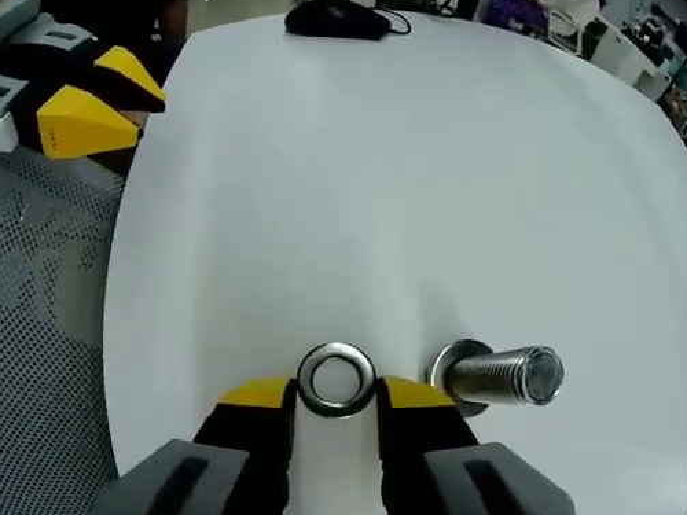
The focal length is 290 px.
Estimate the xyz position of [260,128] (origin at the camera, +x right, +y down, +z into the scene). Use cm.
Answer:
(-5.7, -9.1, 18.4)

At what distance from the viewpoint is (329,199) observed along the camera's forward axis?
16.2 centimetres

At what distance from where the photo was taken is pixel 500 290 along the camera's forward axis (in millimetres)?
145

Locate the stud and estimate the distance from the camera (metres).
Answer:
(499,375), 0.076 metres

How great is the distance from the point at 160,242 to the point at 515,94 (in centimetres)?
33.1

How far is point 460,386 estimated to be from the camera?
102 millimetres

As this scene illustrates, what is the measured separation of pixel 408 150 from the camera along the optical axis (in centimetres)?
17.8

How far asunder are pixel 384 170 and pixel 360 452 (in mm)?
155

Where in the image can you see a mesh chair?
(4, 323)

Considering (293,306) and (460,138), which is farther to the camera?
(460,138)

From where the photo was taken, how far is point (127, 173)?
175mm

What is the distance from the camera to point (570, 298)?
0.144 m

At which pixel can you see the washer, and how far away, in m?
(337, 381), 0.125 m

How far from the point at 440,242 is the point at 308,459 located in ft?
0.426

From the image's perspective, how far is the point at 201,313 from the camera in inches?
5.30

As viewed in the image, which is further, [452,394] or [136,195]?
[136,195]

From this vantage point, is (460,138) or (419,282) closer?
(419,282)

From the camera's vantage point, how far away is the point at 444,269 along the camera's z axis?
14.8 centimetres

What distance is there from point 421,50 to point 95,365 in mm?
392

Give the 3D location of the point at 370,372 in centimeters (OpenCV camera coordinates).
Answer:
(1.3, 5.2, 12.4)
